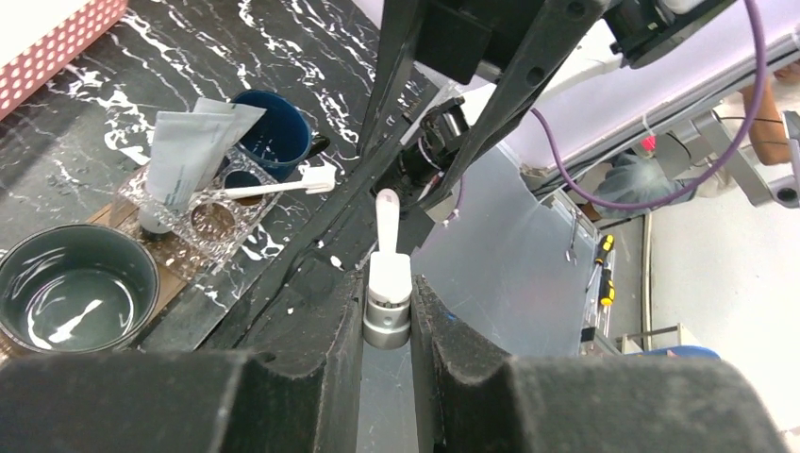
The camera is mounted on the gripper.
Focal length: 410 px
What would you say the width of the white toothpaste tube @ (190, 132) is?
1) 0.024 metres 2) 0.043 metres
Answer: 2
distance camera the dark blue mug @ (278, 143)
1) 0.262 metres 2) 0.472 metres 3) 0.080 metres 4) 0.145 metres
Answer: 2
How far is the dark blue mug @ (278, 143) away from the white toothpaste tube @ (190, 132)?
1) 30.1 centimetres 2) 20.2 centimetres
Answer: 2
